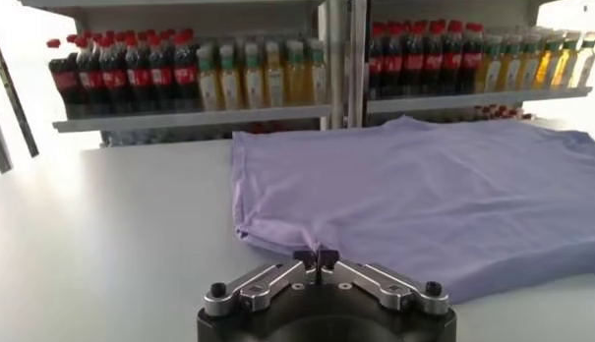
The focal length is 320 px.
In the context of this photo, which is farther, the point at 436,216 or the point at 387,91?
the point at 387,91

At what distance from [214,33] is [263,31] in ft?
0.640

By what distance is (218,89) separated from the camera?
1058mm

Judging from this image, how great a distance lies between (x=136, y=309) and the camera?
0.775 feet

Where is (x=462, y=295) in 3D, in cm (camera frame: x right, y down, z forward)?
(12.5, 9.4, 24.1)

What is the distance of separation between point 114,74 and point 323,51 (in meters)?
0.657

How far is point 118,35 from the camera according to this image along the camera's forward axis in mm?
1061

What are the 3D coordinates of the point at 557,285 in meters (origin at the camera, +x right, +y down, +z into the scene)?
(0.205, 0.090, 0.251)

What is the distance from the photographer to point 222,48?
3.405 feet

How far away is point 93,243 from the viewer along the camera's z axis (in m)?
0.309

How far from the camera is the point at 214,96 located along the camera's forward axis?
105.9cm

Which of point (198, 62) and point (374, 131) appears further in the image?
point (198, 62)

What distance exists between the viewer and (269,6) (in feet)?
4.218

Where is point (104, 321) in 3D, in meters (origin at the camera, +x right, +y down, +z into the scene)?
(-0.137, 0.107, 0.226)

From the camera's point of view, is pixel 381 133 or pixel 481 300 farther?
pixel 381 133

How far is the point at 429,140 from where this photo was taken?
54.3 centimetres

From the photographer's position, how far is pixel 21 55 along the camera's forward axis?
150.6 centimetres

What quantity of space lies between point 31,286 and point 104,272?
0.174 feet

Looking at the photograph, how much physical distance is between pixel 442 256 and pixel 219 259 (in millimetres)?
195

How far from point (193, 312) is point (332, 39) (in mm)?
991

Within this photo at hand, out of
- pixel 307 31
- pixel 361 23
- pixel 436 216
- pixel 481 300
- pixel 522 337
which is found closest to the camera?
pixel 522 337

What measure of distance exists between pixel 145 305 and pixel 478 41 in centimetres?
125.5

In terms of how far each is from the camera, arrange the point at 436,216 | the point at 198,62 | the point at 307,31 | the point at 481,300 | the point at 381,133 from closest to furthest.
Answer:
the point at 481,300 < the point at 436,216 < the point at 381,133 < the point at 198,62 < the point at 307,31
